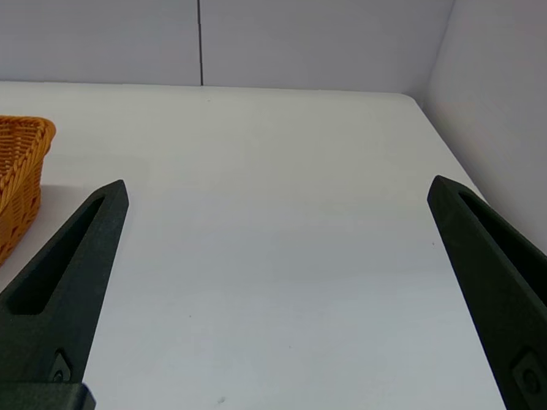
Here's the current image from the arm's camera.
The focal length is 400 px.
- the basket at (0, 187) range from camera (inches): 12
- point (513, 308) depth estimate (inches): 3
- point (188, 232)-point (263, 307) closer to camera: point (263, 307)
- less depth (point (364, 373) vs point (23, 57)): point (364, 373)
